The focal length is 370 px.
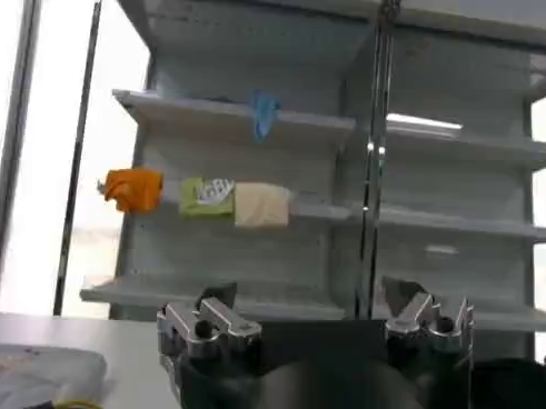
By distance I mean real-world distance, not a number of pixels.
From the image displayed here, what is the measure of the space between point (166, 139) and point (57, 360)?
135.5 centimetres

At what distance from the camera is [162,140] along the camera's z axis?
5.605 ft

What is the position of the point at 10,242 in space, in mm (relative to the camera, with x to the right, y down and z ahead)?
(-1276, 188, 1893)

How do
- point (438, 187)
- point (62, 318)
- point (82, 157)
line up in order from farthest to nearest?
point (438, 187), point (82, 157), point (62, 318)

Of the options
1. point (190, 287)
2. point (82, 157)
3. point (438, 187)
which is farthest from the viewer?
point (438, 187)

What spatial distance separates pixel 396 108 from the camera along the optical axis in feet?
4.299

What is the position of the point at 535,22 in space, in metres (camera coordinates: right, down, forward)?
(0.901, -0.624, 1.193)

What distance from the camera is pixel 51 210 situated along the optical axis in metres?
1.897

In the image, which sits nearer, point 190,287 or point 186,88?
point 190,287

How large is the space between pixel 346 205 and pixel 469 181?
64.7 centimetres

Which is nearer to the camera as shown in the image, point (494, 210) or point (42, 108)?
point (494, 210)

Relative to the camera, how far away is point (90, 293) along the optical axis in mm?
1277

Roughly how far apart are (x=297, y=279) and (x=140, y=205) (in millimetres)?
741

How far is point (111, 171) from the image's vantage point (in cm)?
129.9

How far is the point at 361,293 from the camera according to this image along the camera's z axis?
1192 millimetres

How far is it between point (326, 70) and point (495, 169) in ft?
2.997

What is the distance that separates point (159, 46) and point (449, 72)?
4.141 feet

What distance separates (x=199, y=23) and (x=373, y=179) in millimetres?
951

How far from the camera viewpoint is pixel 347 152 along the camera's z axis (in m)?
1.516

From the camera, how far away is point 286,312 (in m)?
1.273

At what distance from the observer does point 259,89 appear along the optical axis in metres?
1.750

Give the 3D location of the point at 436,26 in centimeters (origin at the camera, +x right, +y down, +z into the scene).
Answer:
(57.6, -62.8, 125.7)

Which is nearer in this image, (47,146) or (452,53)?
(452,53)
